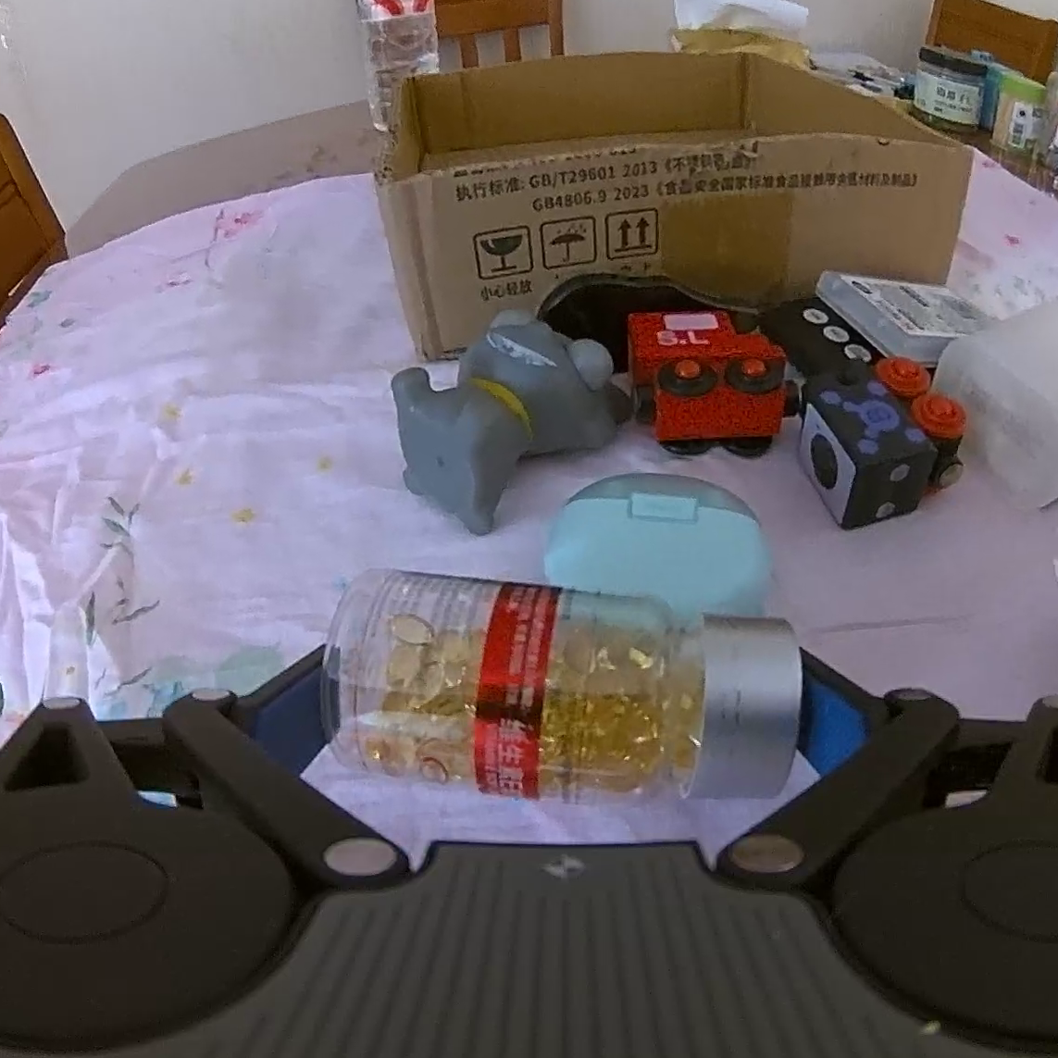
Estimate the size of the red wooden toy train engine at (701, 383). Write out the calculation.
Actual size ≈ 4.9 cm
Edges: (632, 383), (787, 383)
Size in pixels = 787 - 632 = 155 px
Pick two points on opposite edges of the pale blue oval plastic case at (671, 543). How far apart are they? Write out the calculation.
Actual size ≈ 5.8 cm
Edges: (557, 514), (771, 570)
Size in pixels = sqrt((771 - 557)^2 + (570 - 514)^2) = 221 px
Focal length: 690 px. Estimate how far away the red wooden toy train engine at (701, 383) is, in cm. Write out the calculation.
Distance = focal length * actual size / size in pixels = 690 * 4.9 / 155 = 21.8 cm
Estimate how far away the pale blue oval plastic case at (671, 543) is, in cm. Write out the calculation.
Distance = focal length * actual size / size in pixels = 690 * 5.8 / 221 = 18.1 cm
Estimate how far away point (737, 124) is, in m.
0.44
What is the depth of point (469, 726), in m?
0.12
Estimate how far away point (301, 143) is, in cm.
52.7
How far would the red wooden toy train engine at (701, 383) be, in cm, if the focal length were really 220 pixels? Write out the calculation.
Distance = focal length * actual size / size in pixels = 220 * 4.9 / 155 = 7.0 cm
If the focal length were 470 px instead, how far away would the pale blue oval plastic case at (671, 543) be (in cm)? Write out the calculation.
Distance = focal length * actual size / size in pixels = 470 * 5.8 / 221 = 12.3 cm
